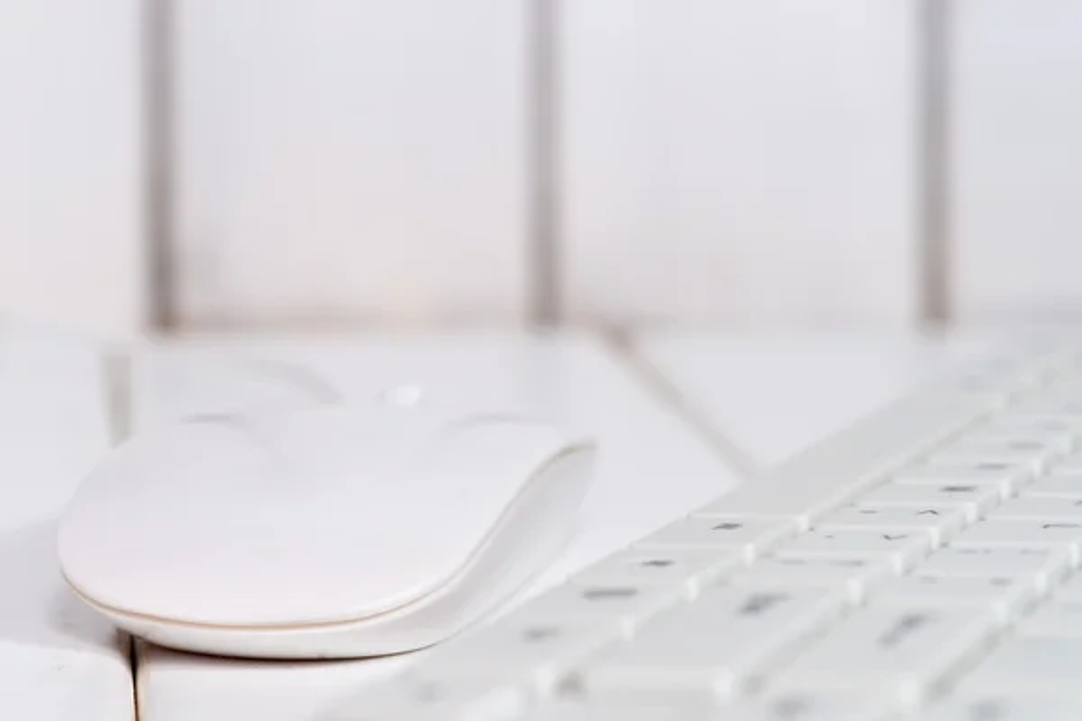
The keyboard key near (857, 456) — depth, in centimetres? About 32.9 centimetres.
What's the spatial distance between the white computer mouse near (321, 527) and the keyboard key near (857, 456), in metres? They're about 0.082 metres apart.
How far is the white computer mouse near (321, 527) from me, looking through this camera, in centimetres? 29.6 centimetres from the camera.
